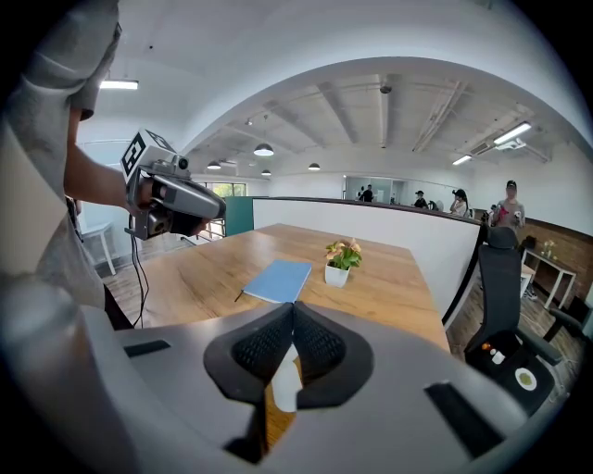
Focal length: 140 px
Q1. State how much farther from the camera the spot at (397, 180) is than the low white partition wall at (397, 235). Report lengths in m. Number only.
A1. 4.15

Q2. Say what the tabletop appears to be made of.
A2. Light brown wood

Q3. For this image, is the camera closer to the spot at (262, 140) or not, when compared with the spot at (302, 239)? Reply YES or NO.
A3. NO

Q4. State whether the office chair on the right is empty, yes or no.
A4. No, there are things on its seat.

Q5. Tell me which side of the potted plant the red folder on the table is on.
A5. The folder on the table is blue, not red, and it is to the left of the potted plant.

